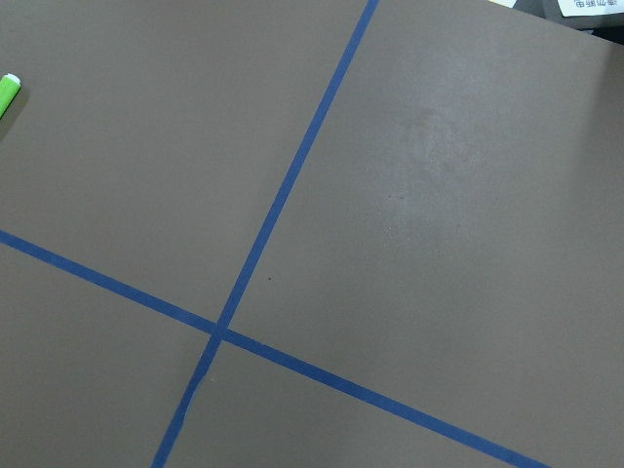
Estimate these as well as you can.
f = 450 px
Question: Which sits further from the lens, the spot at (183,326) or the spot at (321,68)?
Answer: The spot at (321,68)

Question: Which sits further from the lens, the spot at (60,104) or the spot at (385,376)?
Answer: The spot at (60,104)

Question: need distance the spot at (60,104) to the spot at (385,376)
Answer in cm.
Answer: About 39.5 cm

Question: Let me know the depth of the spot at (205,119). Answer in cm.
Answer: About 43.0 cm

Question: Please tell me the depth of the spot at (602,213) as seen from the camera. Answer in cm.
Answer: About 40.5 cm

Question: depth of the spot at (501,100)
Answer in cm.
Answer: About 43.3 cm

Question: How far apart are the spot at (602,213) and the spot at (501,100) in real space, point to point? Answer in cm.
Answer: About 13.8 cm

